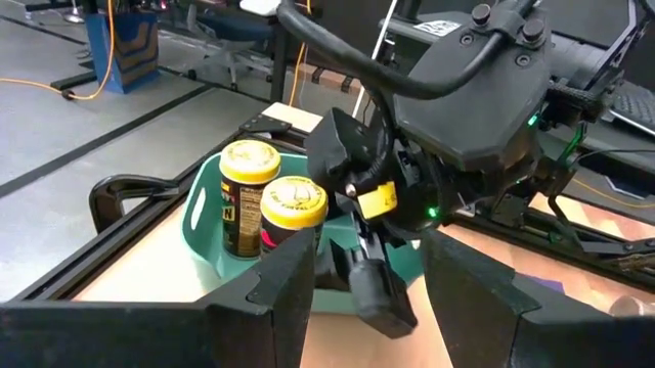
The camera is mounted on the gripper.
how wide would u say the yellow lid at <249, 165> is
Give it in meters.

I'd say 0.048 meters.

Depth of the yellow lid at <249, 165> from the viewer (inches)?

The depth is 10.5 inches.

